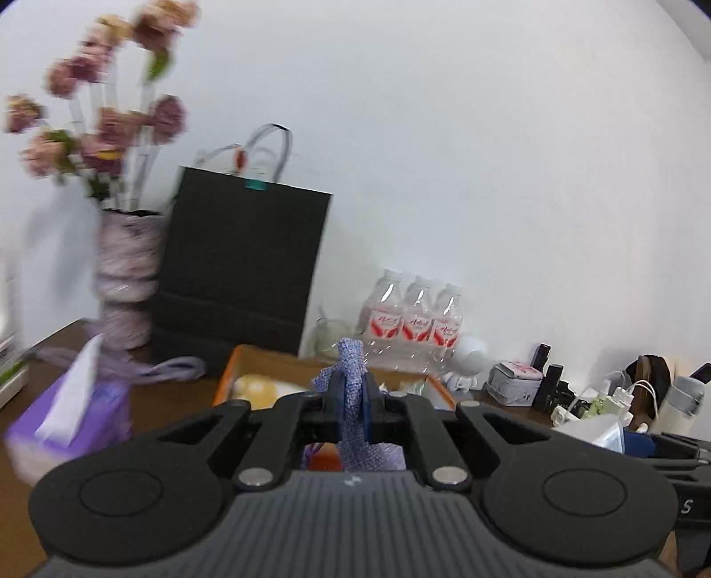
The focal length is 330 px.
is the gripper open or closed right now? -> The gripper looks closed, with its jaws pinched on a bluish-purple patterned cloth.
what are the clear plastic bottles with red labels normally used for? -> They're normally used for holding drinks such as water.
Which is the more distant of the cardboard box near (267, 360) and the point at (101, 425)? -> The cardboard box near (267, 360)
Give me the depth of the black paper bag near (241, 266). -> ~482 millimetres
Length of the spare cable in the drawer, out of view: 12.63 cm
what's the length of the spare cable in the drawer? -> The spare cable in the drawer is 12.63 cm long.
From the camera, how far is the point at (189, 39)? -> ~451 millimetres
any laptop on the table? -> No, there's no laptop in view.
